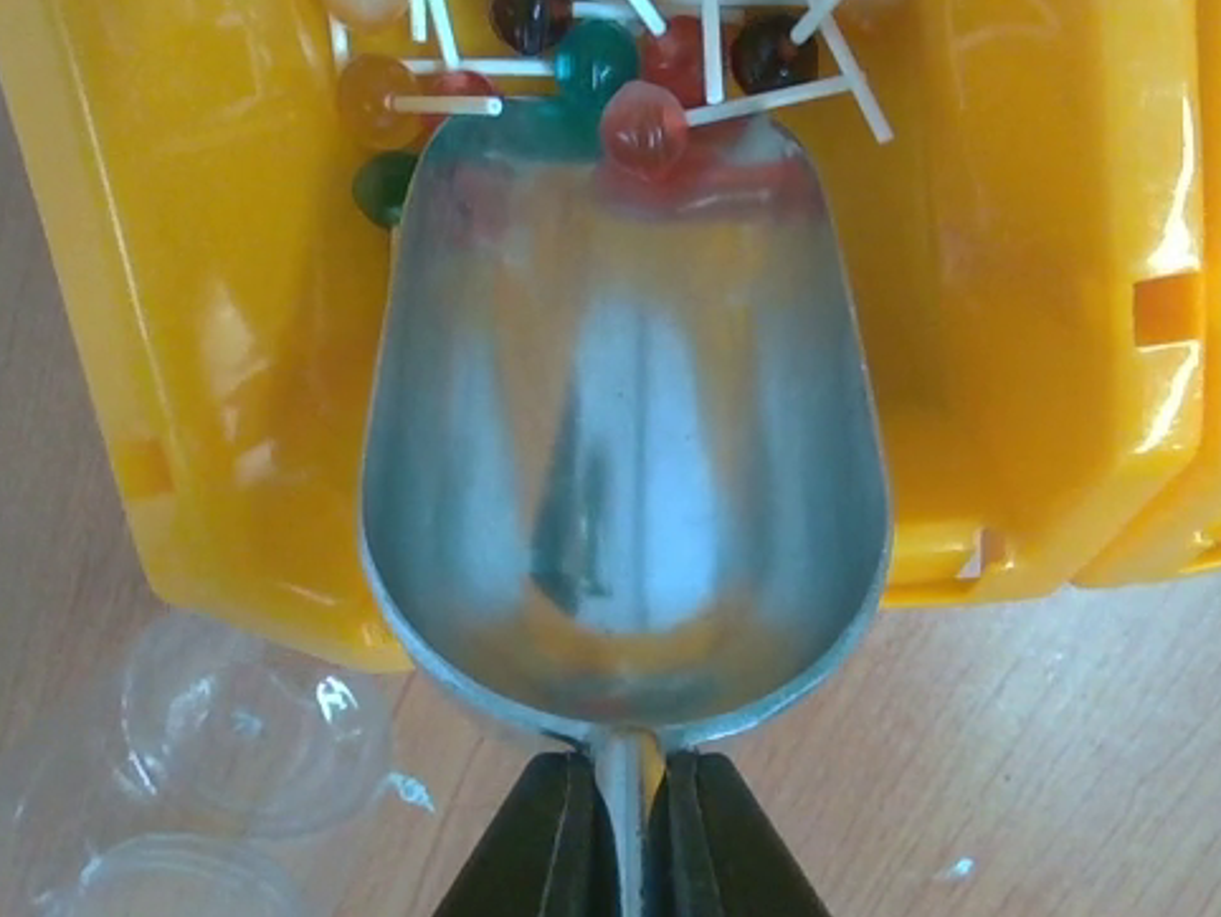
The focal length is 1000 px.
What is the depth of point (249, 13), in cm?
14.3
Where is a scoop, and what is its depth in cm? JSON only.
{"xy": [626, 490], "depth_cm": 12.7}
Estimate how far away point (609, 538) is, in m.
0.124
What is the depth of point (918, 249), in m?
0.167
